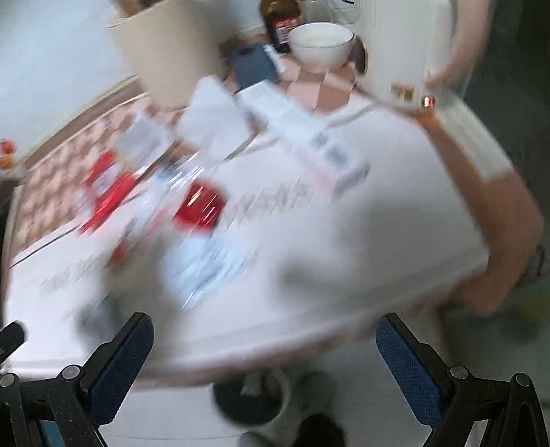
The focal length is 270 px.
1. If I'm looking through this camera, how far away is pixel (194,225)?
Approximately 29.4 centimeters.
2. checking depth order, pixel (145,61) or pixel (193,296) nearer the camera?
Pixel (193,296).
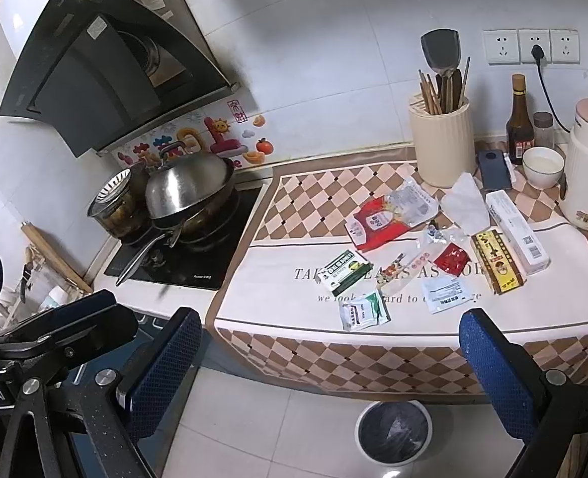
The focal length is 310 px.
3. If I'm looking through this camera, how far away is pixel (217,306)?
Approximately 72.9 centimeters.
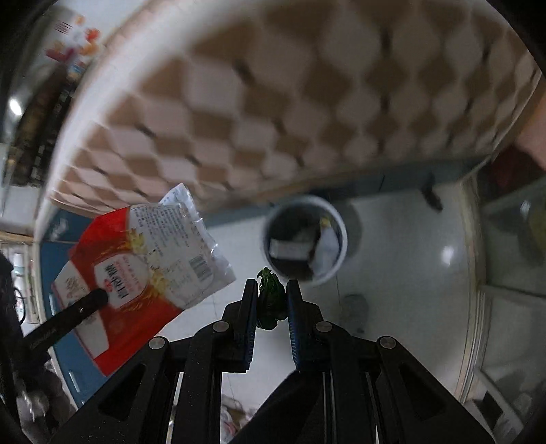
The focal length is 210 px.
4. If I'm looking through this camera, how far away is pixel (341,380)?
Approximately 5.0 centimeters.
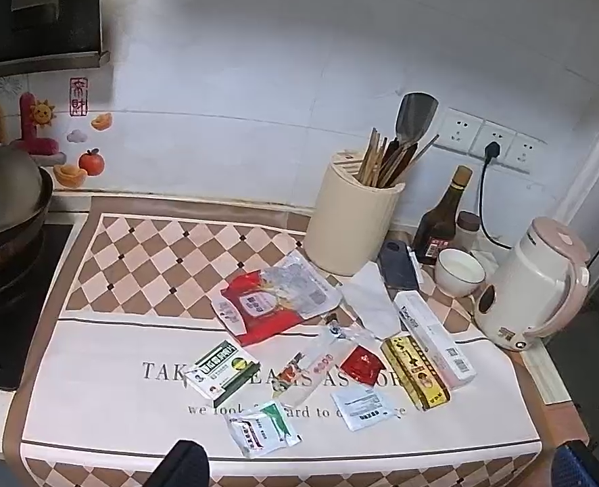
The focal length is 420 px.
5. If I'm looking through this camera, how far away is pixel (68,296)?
Approximately 64.1 centimeters.
